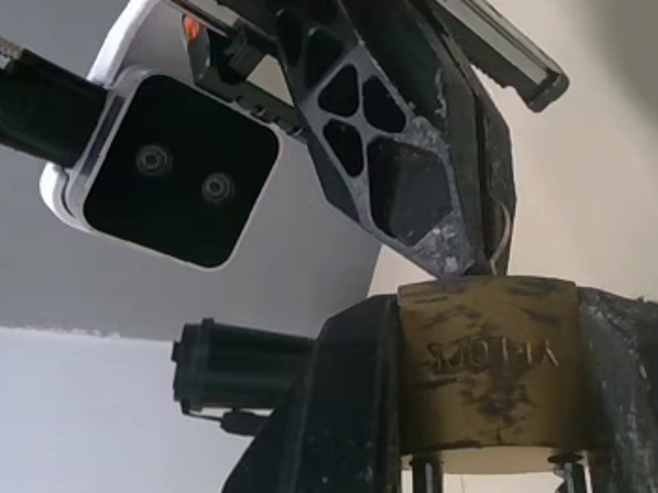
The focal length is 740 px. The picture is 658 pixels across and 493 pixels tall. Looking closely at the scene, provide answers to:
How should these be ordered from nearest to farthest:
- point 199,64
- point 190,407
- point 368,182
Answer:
point 368,182 < point 199,64 < point 190,407

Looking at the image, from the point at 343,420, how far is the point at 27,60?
0.397 ft

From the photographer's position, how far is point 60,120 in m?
0.163

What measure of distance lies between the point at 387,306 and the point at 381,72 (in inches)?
1.80

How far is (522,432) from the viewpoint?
0.274 ft

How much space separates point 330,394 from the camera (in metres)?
0.073

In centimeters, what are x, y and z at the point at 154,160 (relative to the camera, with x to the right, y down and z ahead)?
(-3.8, -1.9, 17.0)

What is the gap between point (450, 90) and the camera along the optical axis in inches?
4.47

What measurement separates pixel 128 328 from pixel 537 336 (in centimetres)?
93.9

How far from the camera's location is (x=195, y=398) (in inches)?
28.02

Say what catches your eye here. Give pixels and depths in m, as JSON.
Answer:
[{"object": "brass padlock", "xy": [488, 377], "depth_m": 0.087}]

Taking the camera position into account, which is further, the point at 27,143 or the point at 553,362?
the point at 27,143

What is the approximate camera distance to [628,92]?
0.279 meters

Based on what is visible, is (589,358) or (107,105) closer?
(589,358)

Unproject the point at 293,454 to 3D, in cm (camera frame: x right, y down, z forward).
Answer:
(-0.3, 1.9, 6.6)

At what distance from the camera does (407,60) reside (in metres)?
0.118

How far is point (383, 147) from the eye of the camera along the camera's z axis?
119 mm

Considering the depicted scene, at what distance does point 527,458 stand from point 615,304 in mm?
22
